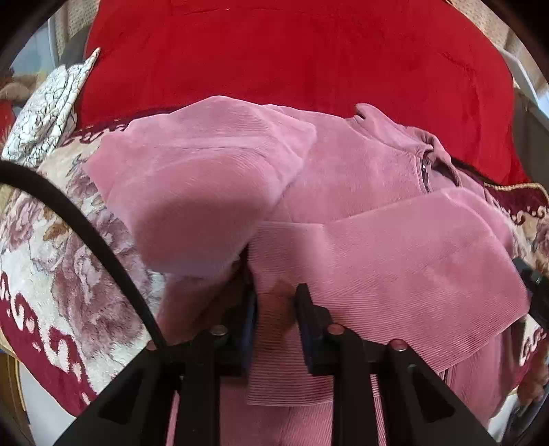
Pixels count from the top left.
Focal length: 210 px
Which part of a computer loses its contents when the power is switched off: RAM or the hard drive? RAM
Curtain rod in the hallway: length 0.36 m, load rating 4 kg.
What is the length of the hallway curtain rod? 0.36 m
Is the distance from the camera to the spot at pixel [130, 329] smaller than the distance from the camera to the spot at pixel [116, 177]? Yes
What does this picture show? A pink garment lies partly folded on a patterned cover with a red cloth behind it, and black gripper fingers are in front of it.
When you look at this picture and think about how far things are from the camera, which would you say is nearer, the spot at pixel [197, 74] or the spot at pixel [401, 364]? The spot at pixel [401, 364]
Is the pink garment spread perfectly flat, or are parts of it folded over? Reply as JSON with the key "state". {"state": "folded over"}
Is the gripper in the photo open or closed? The gripper is open.
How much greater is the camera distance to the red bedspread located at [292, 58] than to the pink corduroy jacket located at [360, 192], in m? 0.126 m
